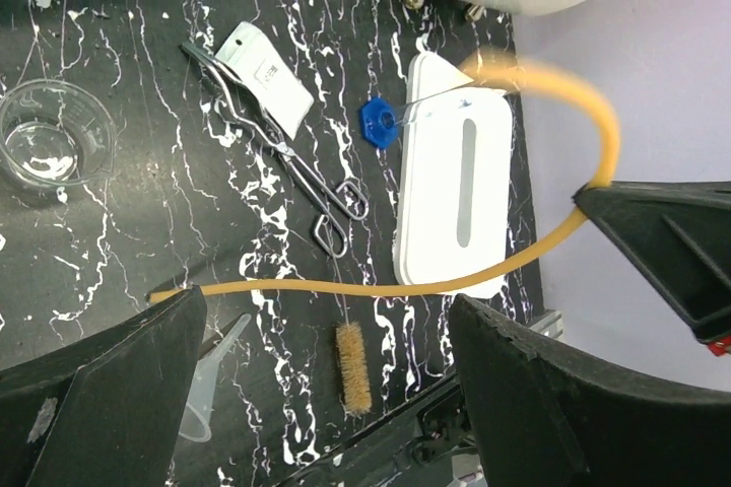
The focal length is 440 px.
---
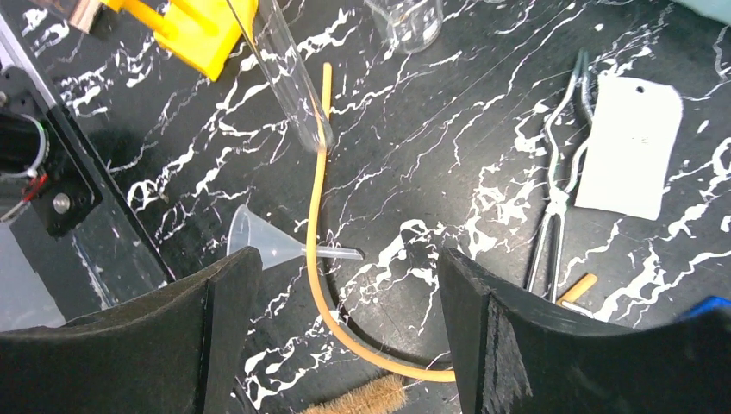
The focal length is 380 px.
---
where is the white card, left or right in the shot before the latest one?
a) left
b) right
a)
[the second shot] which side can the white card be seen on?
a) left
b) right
b)
